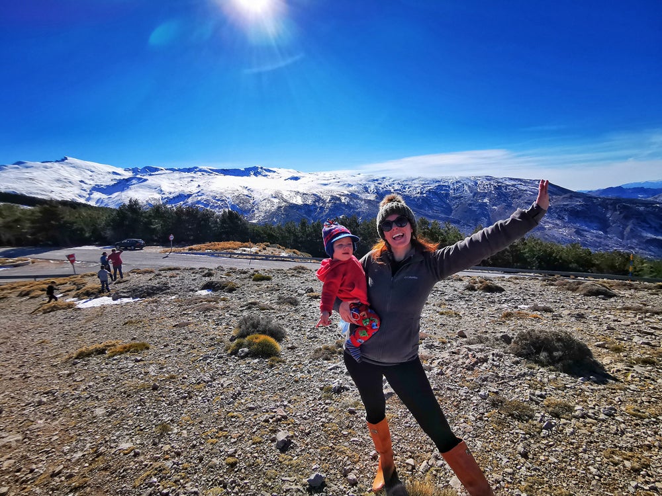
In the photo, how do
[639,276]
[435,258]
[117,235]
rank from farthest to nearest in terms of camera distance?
[117,235] > [639,276] > [435,258]

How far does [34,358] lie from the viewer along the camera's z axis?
8922mm

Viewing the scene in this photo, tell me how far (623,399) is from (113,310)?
59.4 ft

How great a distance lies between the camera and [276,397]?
232 inches

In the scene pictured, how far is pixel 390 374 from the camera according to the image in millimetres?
2848

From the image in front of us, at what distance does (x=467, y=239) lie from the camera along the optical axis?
8.41 ft

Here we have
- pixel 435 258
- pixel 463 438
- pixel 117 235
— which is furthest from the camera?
pixel 117 235

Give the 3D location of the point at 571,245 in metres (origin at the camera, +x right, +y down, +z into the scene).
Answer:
(27.68, -0.27, 33.91)

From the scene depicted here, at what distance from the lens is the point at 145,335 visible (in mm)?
10117

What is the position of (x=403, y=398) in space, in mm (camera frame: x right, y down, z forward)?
(692, 1437, 2812)

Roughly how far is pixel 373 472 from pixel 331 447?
29.7 inches

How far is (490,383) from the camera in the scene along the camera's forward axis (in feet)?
19.4

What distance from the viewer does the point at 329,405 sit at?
5.55 meters

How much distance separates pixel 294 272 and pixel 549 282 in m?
17.2

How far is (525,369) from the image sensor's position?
6418mm

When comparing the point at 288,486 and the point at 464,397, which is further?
the point at 464,397

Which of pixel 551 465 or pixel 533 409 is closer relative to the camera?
pixel 551 465

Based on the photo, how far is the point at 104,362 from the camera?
7984mm

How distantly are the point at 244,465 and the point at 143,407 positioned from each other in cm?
286

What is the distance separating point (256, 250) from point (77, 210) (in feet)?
154

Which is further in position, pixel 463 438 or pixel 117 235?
pixel 117 235

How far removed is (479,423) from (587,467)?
53.0 inches

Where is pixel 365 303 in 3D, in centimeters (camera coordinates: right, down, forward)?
(34, 55, 291)
